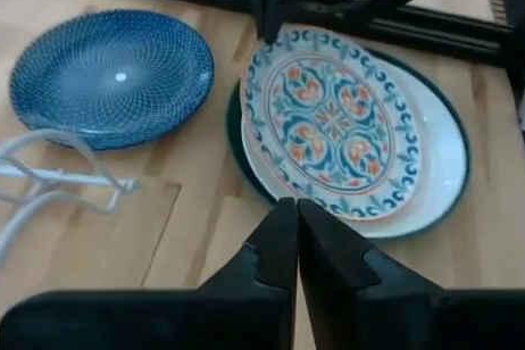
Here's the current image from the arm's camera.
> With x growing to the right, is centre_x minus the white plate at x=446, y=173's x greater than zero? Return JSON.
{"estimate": "no"}
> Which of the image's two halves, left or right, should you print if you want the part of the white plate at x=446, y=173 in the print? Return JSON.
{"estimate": "right"}
